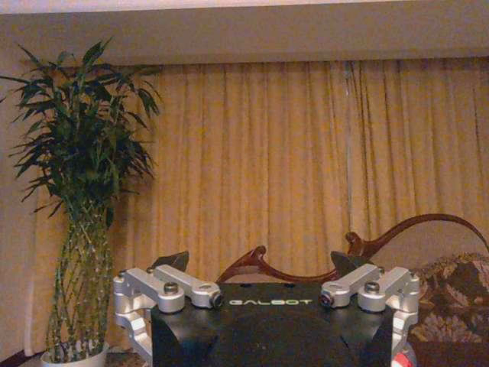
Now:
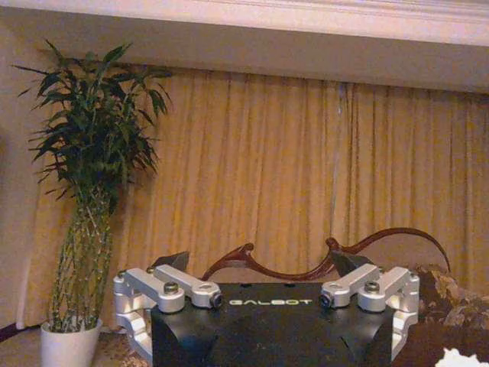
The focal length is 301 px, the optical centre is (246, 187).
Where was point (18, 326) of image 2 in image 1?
[27, 353]
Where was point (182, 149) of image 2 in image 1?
[180, 151]
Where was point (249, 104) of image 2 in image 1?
[248, 95]
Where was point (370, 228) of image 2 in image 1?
[394, 218]
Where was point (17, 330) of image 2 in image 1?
[26, 357]
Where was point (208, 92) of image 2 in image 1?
[203, 87]
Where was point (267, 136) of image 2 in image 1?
[270, 128]
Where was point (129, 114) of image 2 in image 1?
[117, 117]
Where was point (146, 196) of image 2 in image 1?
[147, 205]
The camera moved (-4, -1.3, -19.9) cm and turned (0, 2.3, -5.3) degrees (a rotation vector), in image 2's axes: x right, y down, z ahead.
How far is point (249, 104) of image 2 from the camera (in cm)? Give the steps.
Match in image 1: (248, 95)
Lens distortion: small
Corrected for the turn = (248, 95) rotated by (0, -2.3, 5.3) degrees = (244, 95)
Disparity in y = 95 − 104 = -9 px, too small to triangulate
Depth ≈ 265.9 cm
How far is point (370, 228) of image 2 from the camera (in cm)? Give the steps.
Match in image 1: (394, 218)
Lens distortion: small
Corrected for the turn = (394, 218) rotated by (0, -2.3, 5.3) degrees = (376, 230)
Disparity in x = 376 − 370 = 6 px, too small to triangulate
Depth ≈ 255.5 cm
